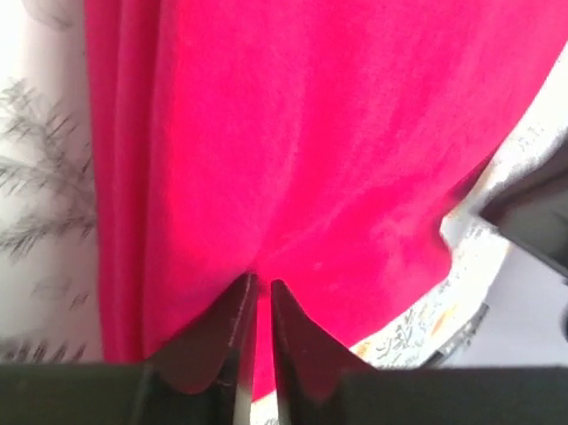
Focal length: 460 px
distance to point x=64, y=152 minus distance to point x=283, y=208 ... -54 millimetres
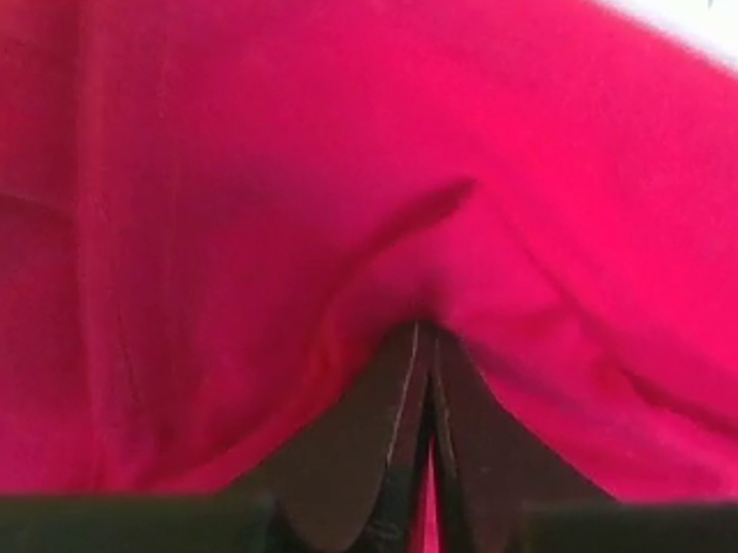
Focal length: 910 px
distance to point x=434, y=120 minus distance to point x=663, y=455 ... -38 millimetres
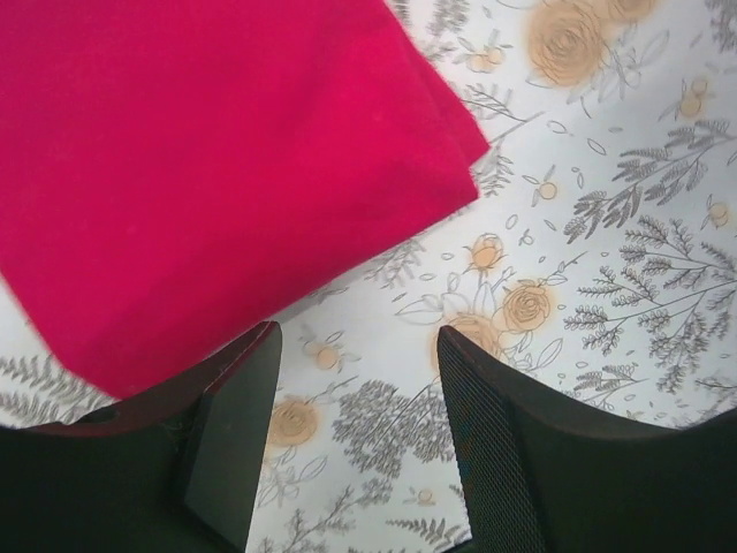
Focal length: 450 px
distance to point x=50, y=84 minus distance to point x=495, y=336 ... -55 millimetres
